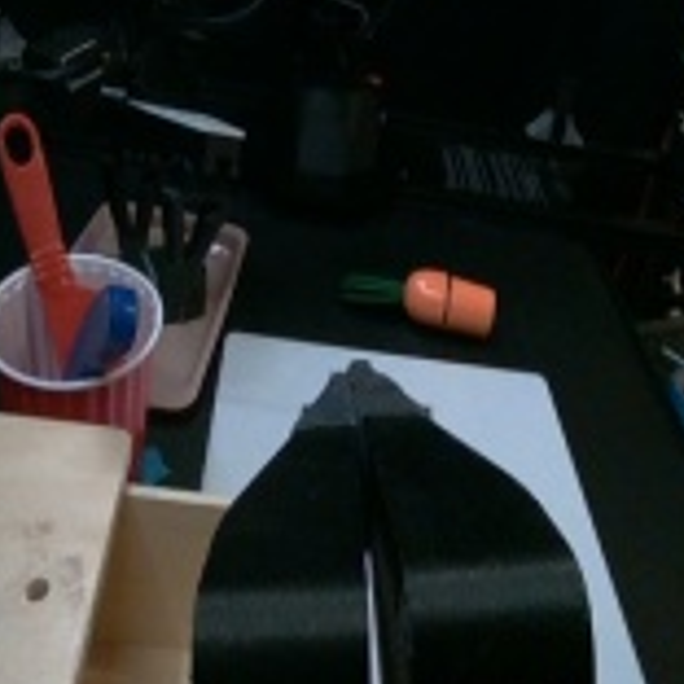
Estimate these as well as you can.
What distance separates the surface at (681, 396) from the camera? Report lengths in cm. From the viewpoint of this photo, the surface at (681, 396) is 80.8 centimeters away.
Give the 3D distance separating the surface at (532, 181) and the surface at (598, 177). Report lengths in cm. Straight-line distance, the surface at (532, 181) to the surface at (598, 177): 11.3 centimeters.
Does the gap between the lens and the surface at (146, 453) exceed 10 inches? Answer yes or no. yes
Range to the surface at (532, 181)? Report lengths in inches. The surface at (532, 181) lies at roughly 31.9 inches from the camera.
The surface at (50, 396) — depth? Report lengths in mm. The surface at (50, 396) is at a depth of 328 millimeters.
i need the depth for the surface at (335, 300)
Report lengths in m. The surface at (335, 300) lies at roughly 0.596 meters from the camera.
